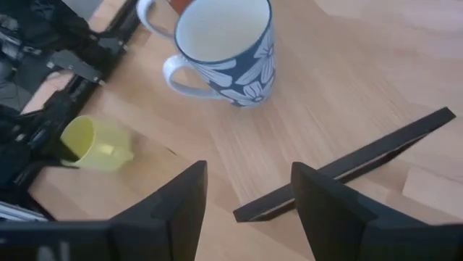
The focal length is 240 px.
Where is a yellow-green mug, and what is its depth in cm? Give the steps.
Position in the image: (94, 138)
Opposite edges: (60, 138), (130, 148)
Apparent size = sqrt((130 - 60)**2 + (148 - 138)**2) = 71 px
Physical size ~ 12.4 cm
Depth = focal length * physical size / apparent size = 240 * 12.4 / 71 = 41.9 cm
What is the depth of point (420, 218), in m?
0.311
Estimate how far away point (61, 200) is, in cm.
50.0
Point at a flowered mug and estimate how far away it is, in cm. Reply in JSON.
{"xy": [222, 36], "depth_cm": 19.2}
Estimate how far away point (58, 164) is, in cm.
38.6
